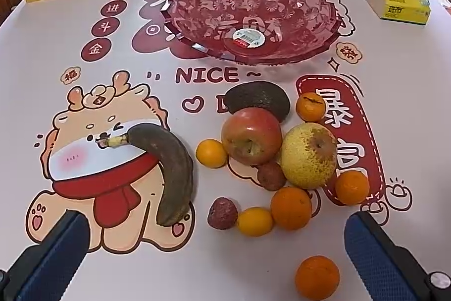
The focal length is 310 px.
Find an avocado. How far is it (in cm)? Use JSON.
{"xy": [259, 99], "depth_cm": 35.2}
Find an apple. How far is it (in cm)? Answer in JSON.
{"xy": [251, 135], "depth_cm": 31.1}
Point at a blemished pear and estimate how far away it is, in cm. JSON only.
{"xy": [309, 155], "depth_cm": 29.1}
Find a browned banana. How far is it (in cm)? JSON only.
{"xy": [177, 173], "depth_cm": 31.6}
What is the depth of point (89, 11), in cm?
56.4
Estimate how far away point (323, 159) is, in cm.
29.1
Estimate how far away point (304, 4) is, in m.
0.49
